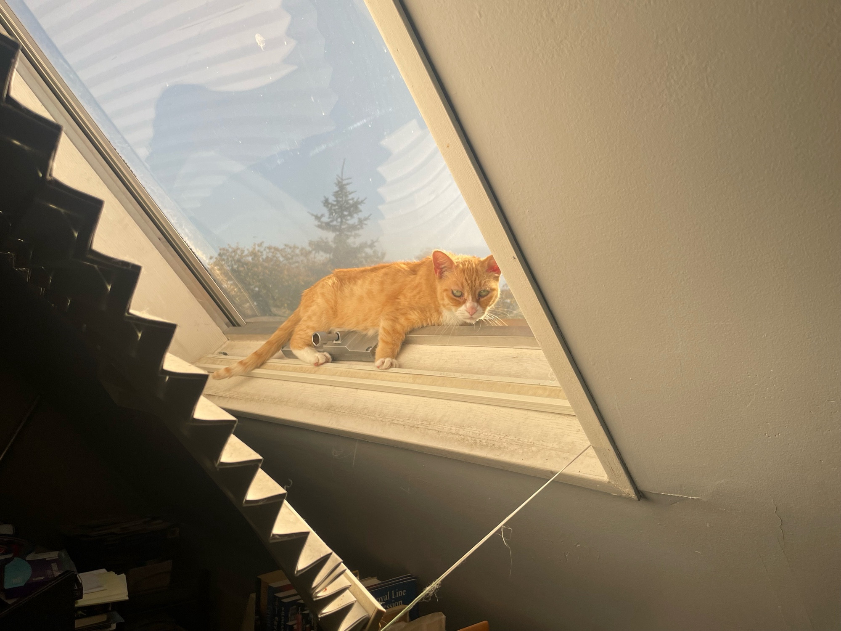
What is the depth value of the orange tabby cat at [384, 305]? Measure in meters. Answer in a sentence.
From where the picture was taken, the orange tabby cat at [384, 305] is about 1.102 meters away.
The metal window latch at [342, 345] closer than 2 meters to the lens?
Yes.
